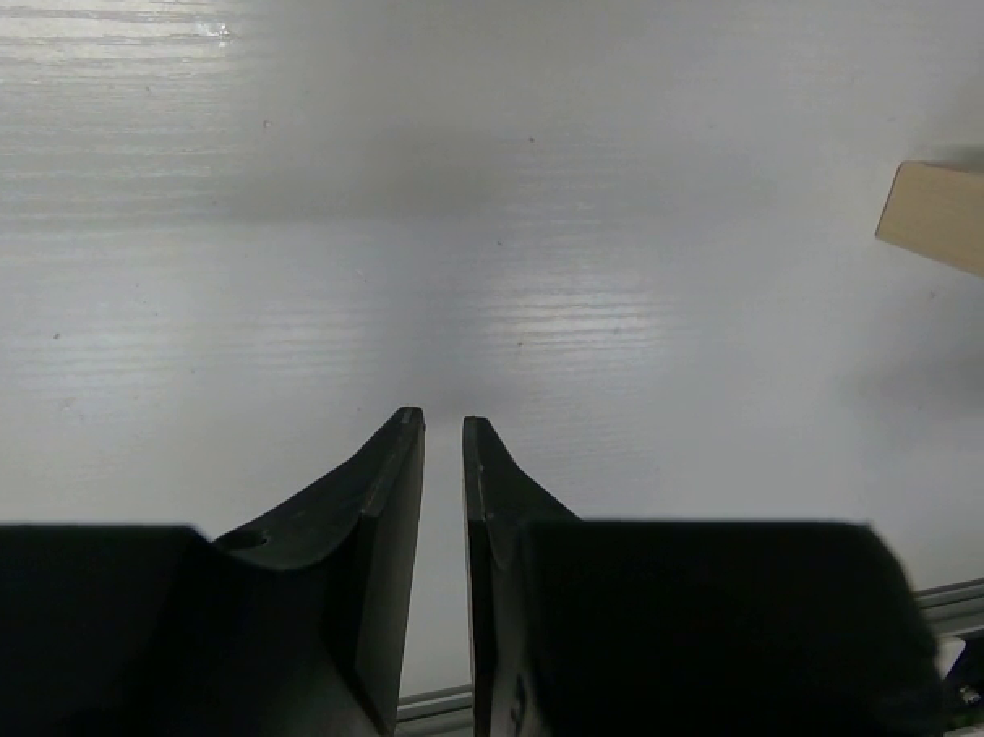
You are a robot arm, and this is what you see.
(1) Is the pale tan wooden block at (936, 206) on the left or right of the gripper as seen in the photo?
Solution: right
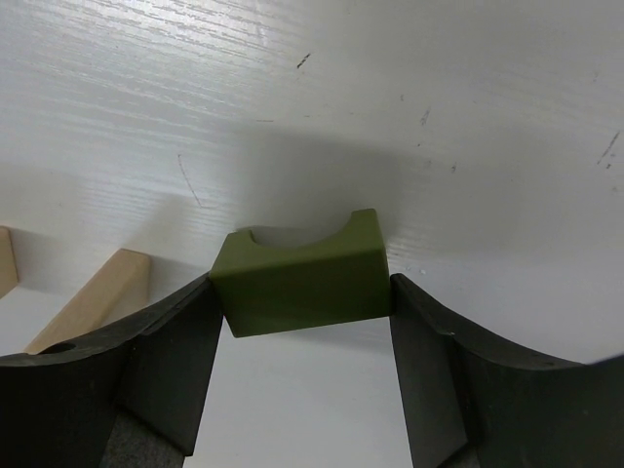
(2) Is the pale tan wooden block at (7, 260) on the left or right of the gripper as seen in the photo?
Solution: left
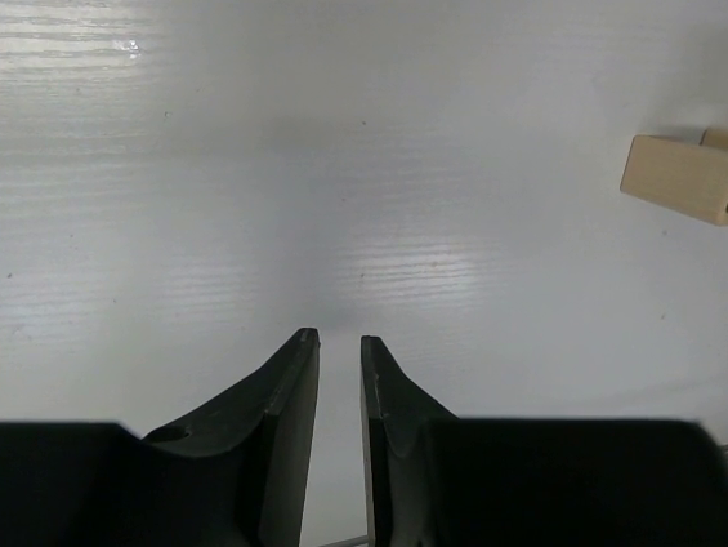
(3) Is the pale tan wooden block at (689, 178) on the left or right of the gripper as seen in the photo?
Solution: right
